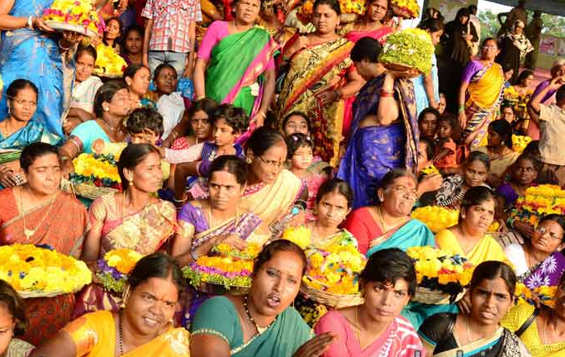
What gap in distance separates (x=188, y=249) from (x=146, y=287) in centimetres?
163

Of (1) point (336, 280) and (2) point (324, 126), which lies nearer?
(1) point (336, 280)

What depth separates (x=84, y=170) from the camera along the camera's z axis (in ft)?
17.2

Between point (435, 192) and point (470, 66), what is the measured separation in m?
3.69

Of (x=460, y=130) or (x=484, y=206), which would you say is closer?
(x=484, y=206)

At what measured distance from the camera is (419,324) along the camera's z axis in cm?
454

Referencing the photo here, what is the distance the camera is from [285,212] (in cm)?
538

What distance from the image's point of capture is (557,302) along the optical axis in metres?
4.40

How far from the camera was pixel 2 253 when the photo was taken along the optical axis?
3699 millimetres

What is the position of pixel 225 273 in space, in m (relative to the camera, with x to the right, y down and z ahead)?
(-0.32, 0.53, 3.83)

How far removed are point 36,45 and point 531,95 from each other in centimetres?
856

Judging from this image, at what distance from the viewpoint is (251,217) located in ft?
16.0

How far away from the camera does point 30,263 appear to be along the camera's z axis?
11.9 feet

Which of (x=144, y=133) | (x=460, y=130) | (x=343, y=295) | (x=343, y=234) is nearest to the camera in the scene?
(x=343, y=295)

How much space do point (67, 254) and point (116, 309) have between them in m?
0.68

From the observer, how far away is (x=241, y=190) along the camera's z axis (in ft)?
16.1

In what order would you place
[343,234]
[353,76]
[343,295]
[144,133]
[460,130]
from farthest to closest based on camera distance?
[460,130]
[353,76]
[144,133]
[343,234]
[343,295]

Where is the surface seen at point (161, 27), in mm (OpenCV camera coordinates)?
(-1446, -1800, 8216)

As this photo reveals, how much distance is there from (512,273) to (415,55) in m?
2.28

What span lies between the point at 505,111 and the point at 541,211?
17.0 ft

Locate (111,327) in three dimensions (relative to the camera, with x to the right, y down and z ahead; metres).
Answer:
(-0.75, 0.65, 2.98)

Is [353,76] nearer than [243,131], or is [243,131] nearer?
[243,131]

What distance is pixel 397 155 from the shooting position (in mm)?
6135
